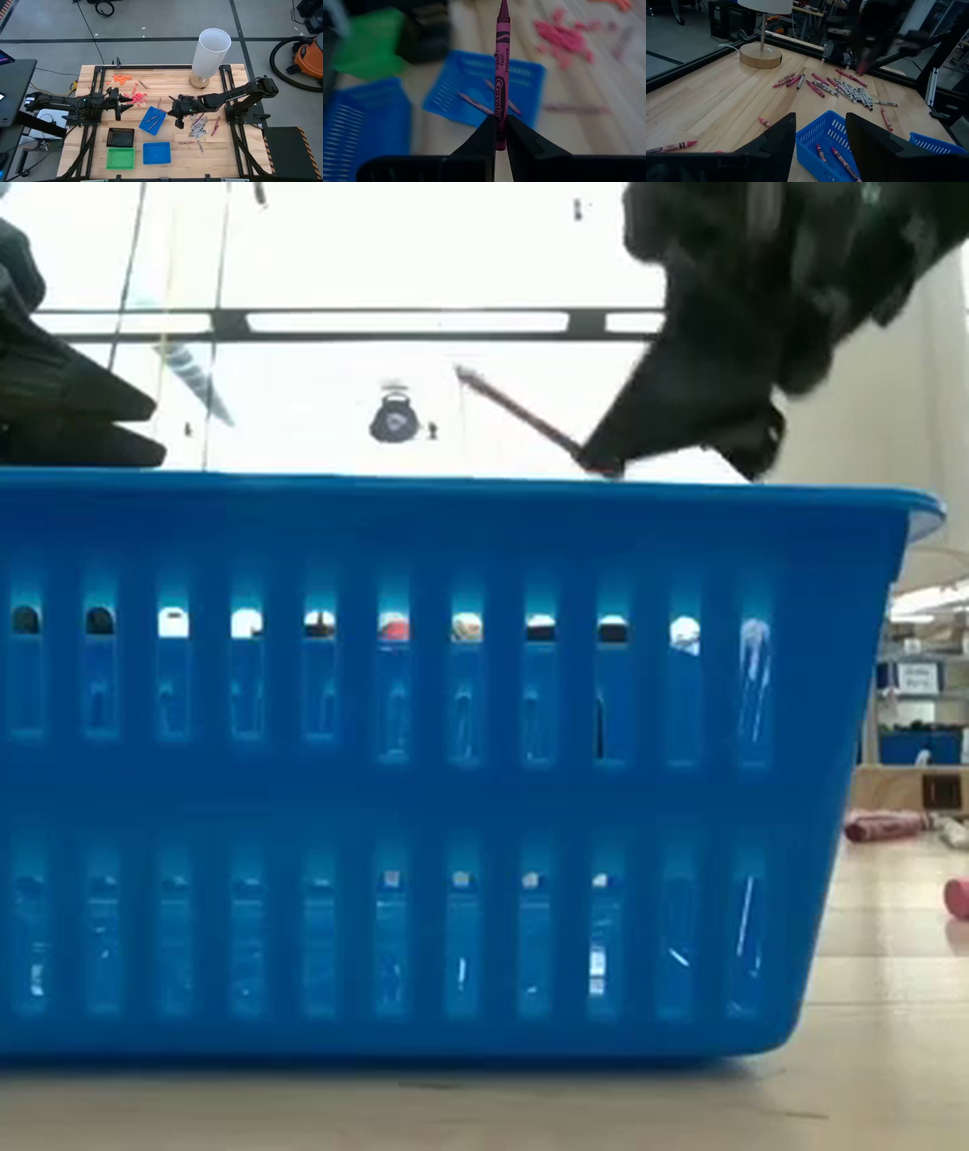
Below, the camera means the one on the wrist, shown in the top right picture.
<question>How far left or right of the fingertips is the tilted blue tray at (835, 146)?</question>
<answer>right 4.3 cm</answer>
<question>gripper pushed 7 cm where it points... still short of the tilted blue tray at (835, 146)? Reply YES or NO.</question>
<answer>YES</answer>
<question>The tilted blue tray at (835, 146): how far above or below the gripper axis, as the wrist camera sees it?</question>
<answer>down 15.7 cm</answer>
